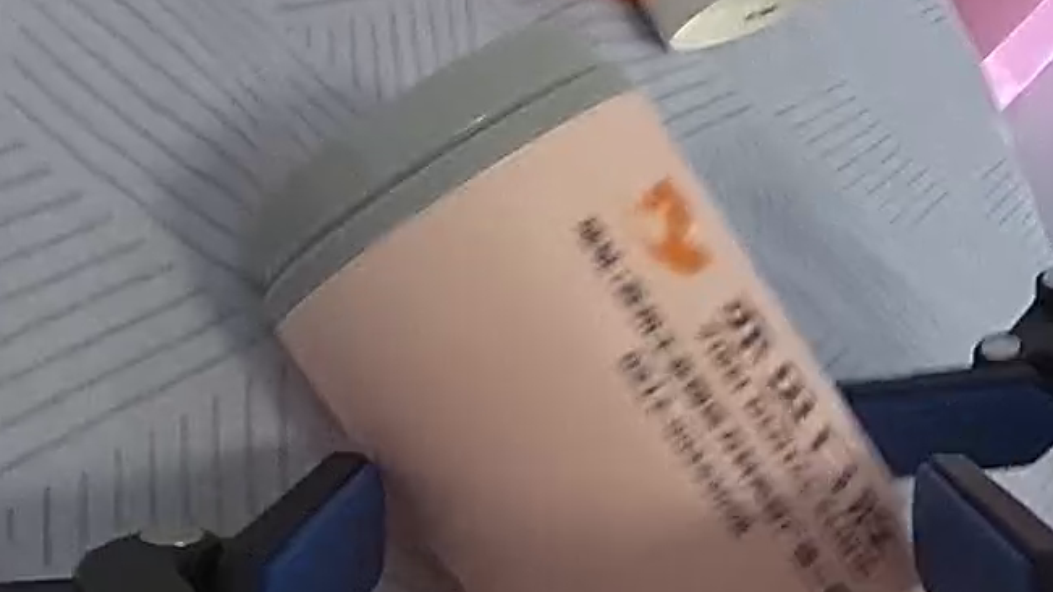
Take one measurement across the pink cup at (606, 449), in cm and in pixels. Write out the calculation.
Real size ≈ 5.9 cm
Edge pixels: (430, 563), (794, 328)
Apparent size = √((794 - 430)² + (563 - 328)²) = 433 px
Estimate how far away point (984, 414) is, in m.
0.206
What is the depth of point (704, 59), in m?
0.321
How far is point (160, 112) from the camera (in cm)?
18.4
